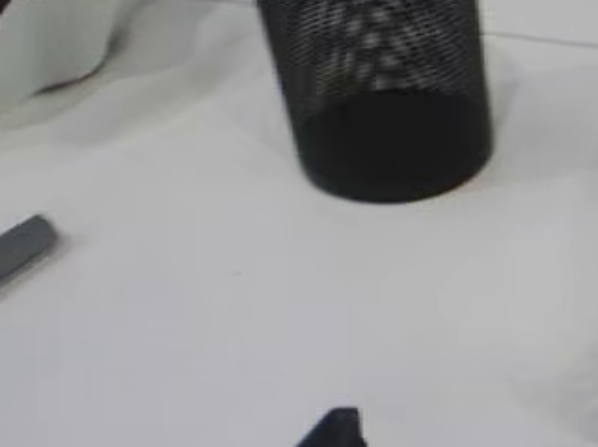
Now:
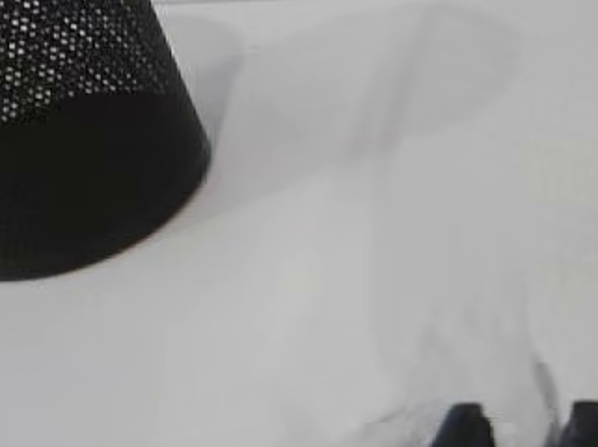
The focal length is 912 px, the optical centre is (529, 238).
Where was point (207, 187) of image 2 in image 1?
[490, 166]
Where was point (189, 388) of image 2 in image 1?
[472, 295]
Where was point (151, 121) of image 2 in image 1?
[468, 115]
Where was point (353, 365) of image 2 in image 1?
[584, 303]
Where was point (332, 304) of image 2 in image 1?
[573, 262]
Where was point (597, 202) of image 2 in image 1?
out of view
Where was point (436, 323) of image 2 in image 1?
out of view
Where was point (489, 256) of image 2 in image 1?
out of view
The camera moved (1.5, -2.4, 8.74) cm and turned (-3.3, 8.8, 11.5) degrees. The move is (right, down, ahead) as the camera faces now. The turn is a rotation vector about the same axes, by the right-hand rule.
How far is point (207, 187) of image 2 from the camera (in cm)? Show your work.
Match in image 1: (490, 166)
Lens distortion: small
With the camera's turn undone = (490, 166) rotated by (3.3, -8.8, -11.5) degrees = (328, 135)
Parallax in x = 328 − 207 = 121 px
Pixels from centre = 328 − 529 = -201 px
Depth = (focal length × move right − pixels from centre × move ahead) ÷ parallax = (912 × 1.5 − (-201) × 8.74) ÷ 121 = (1368 − (-1756.74)) ÷ 121 = 3124.74 ÷ 121 = 25.8 cm
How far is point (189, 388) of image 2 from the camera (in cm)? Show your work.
Match in image 1: (472, 295)
Lens distortion: small
With the camera's turn undone = (472, 295) rotated by (3.3, -8.8, -11.5) degrees = (338, 268)
Parallax in x = 338 − 189 = 149 px
Pixels from centre = 338 − 529 = -191 px
Depth = (focal length × move right − pixels from centre × move ahead) ÷ parallax = (912 × 1.5 − (-191) × 8.74) ÷ 149 = (1368 − (-1669.34)) ÷ 149 = 3037.34 ÷ 149 = 20.4 cm
